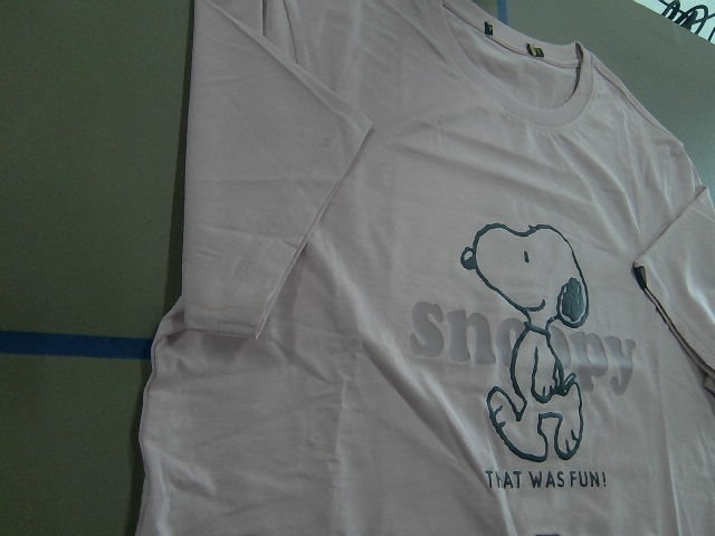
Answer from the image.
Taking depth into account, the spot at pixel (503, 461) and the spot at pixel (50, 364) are 265 mm apart.
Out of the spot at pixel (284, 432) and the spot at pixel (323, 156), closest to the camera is the spot at pixel (284, 432).
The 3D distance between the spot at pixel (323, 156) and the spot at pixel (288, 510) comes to 205 mm.
